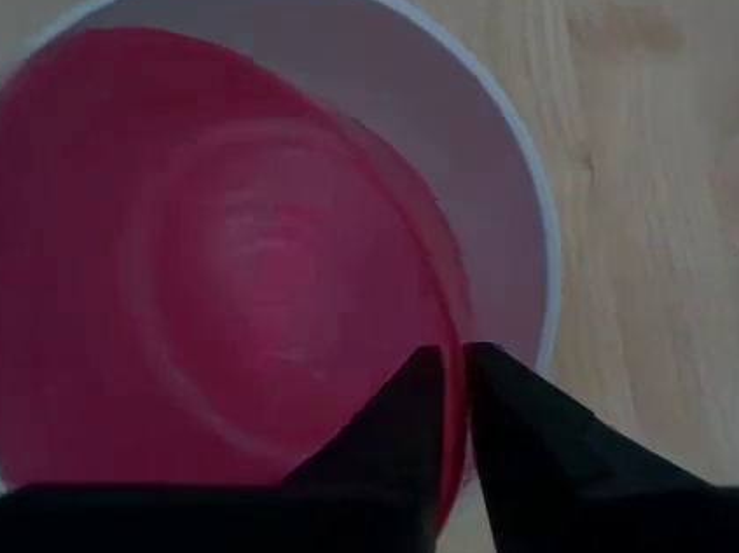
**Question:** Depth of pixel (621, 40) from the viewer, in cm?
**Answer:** Estimated at 21.5 cm.

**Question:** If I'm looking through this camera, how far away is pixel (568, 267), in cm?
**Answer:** I'd estimate 21.5 cm.

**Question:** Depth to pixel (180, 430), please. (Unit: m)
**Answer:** Roughly 0.126 m.

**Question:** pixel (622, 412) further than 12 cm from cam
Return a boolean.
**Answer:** True

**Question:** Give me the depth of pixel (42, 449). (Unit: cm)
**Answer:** Its depth is about 12.4 cm.

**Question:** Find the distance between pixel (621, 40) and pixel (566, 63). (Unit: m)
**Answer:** Around 0.022 m, point to point.

